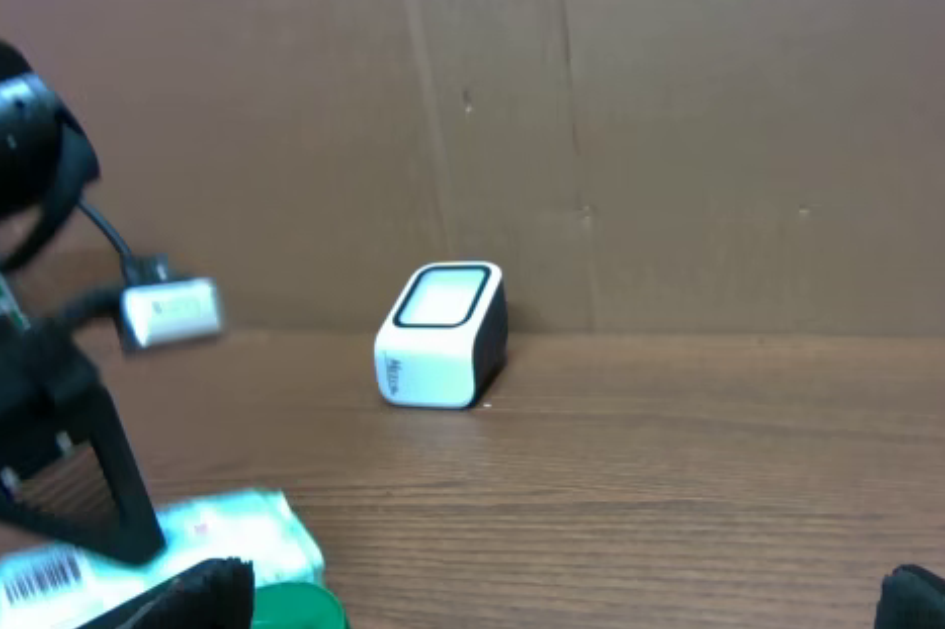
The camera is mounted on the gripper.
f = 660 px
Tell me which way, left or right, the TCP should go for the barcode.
left
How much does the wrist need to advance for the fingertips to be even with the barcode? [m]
approx. 0.143 m
